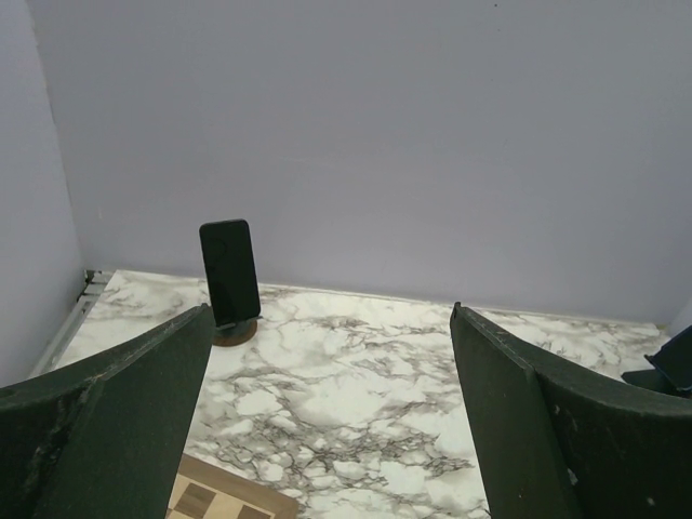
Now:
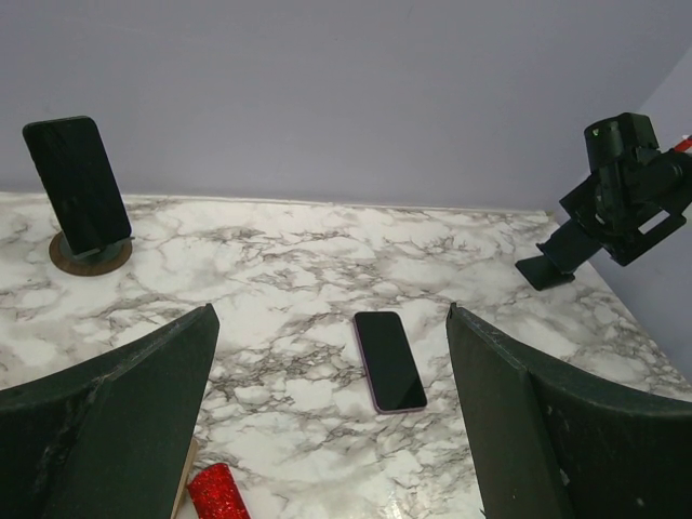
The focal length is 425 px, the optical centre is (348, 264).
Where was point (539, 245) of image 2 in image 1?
[648, 357]
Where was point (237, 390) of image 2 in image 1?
[335, 463]
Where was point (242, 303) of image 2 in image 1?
[345, 383]
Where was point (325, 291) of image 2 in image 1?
[422, 381]
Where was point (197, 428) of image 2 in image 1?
[296, 492]
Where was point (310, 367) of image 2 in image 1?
[404, 451]
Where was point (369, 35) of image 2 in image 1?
[469, 159]
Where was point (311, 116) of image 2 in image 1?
[416, 224]
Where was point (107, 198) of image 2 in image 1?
[246, 282]
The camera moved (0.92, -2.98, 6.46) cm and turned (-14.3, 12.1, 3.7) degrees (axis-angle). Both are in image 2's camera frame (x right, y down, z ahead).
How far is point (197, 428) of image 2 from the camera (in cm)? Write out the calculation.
Match in image 1: (296, 492)
Lens distortion: small
Corrected for the turn = (296, 492) rotated by (14.3, -12.1, -3.7) degrees = (222, 381)
Parallax in y = 381 - 428 = -47 px
Pixels from centre = 381 - 264 = 117 px
Depth = (focal length × move down - pixels from centre × move ahead) / parallax = (425 × (-2.98) - 117 × 6.46) / (-47) = (-1266.5 - 755.82) / (-47) = -2022.32 / (-47) = 43.0 cm
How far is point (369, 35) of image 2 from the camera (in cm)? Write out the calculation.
Match in image 1: (469, 159)
Lens distortion: small
Corrected for the turn = (469, 159) rotated by (14.3, -12.1, -3.7) degrees = (372, 37)
Parallax in x = 372 - 369 = 3 px, too small to triangulate
Estimated depth ≈ 57.1 cm
